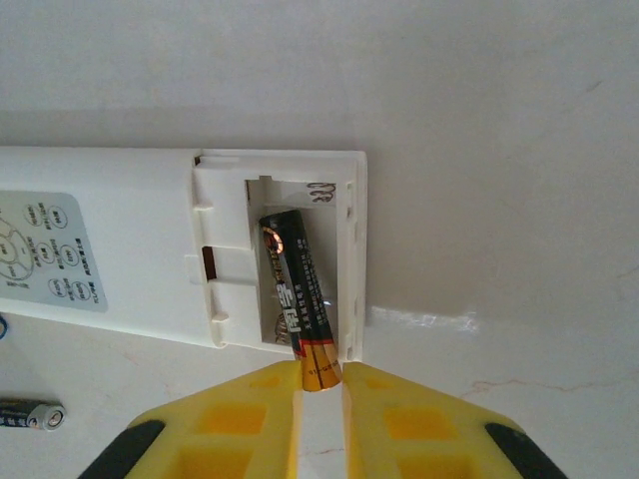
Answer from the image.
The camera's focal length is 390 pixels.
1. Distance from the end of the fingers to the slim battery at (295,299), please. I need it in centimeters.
about 2 cm
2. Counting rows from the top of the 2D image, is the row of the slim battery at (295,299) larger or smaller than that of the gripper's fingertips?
smaller
